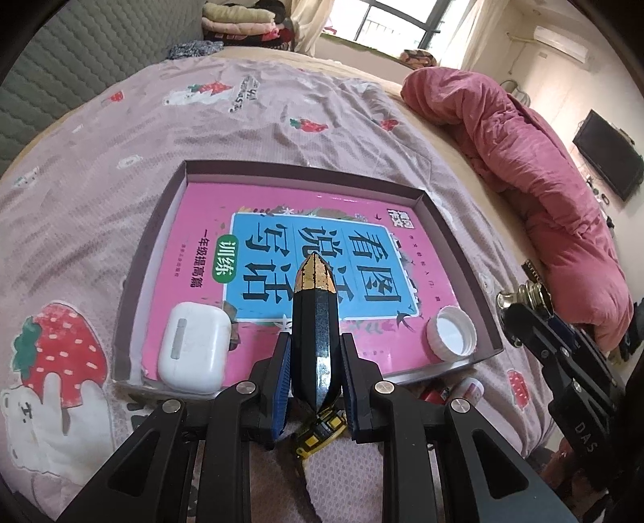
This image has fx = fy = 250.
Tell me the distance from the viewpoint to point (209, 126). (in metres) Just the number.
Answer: 0.317
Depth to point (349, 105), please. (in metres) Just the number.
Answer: 0.543
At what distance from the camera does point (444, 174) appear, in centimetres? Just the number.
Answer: 41.3
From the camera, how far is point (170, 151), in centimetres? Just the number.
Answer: 26.2
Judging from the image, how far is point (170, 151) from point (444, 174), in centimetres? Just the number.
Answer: 47.4
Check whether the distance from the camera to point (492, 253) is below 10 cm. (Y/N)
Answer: N.
